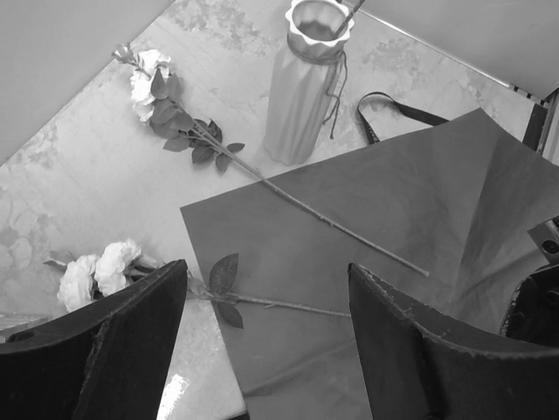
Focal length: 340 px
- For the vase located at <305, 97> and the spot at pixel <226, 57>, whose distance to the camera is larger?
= spot at pixel <226, 57>
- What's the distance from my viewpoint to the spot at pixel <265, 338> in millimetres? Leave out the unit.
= 453
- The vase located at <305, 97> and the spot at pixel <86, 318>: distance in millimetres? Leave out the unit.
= 362
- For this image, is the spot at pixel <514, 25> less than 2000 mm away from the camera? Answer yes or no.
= yes
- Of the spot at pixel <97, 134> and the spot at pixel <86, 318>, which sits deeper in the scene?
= spot at pixel <97, 134>
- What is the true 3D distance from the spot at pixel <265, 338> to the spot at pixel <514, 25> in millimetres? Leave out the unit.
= 702
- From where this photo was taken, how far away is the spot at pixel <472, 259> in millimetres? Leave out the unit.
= 516
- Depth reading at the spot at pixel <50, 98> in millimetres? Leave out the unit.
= 510
